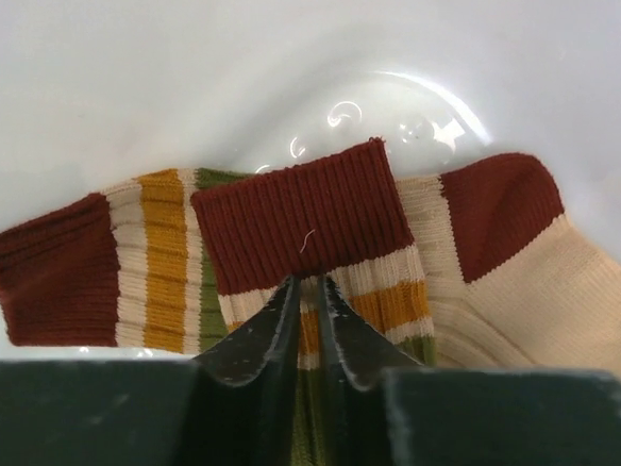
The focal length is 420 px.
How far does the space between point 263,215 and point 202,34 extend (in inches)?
2.76

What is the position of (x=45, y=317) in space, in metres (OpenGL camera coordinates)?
(-0.100, -0.032, -0.158)

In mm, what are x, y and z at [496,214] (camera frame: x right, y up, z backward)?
(69, 7, -153)

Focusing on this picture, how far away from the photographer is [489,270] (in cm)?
15.6

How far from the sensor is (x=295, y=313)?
0.122 meters

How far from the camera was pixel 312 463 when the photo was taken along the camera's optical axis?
0.144 metres

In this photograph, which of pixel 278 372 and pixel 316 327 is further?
pixel 316 327

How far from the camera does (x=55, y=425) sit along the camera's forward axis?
0.032 meters

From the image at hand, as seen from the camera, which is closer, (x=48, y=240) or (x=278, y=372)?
(x=278, y=372)

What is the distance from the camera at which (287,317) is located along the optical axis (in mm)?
107

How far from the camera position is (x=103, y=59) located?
153 mm

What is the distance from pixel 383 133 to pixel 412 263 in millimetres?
49

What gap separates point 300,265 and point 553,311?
0.098m

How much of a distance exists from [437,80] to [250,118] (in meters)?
0.071

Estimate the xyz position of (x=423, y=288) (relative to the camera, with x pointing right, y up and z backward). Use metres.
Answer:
(0.039, -0.019, -0.143)

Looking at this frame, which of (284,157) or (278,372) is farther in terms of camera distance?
(284,157)

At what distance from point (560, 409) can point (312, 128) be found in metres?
0.136

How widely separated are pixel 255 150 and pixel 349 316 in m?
0.080

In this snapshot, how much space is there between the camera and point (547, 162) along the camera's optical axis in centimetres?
15.5

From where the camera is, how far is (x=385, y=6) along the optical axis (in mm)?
147

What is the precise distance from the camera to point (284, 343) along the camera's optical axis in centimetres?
9.3
